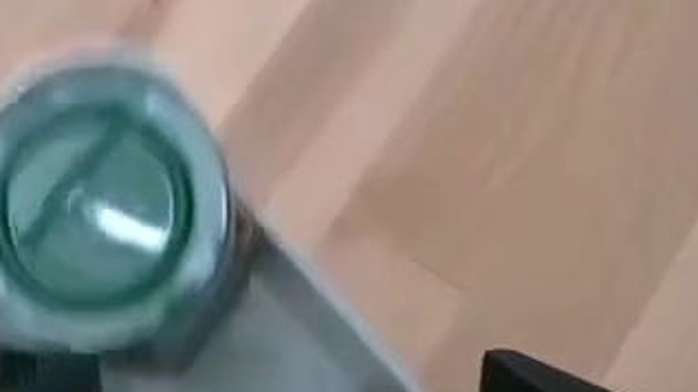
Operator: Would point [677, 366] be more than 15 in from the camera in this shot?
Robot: No
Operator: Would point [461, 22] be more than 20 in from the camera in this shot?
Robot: No
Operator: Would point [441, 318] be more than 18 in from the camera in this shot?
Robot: No
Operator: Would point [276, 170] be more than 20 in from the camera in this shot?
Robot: No
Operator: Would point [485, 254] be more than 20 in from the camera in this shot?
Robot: No
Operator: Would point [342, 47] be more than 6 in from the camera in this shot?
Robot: Yes
